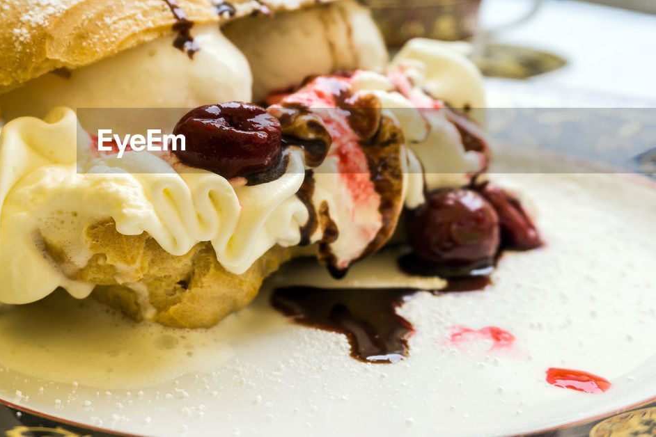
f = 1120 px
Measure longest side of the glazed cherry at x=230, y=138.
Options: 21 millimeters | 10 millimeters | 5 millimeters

21 millimeters

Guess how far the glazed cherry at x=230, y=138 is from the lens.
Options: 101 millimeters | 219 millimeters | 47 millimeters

219 millimeters

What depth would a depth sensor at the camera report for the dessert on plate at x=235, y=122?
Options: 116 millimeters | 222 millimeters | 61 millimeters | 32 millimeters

222 millimeters

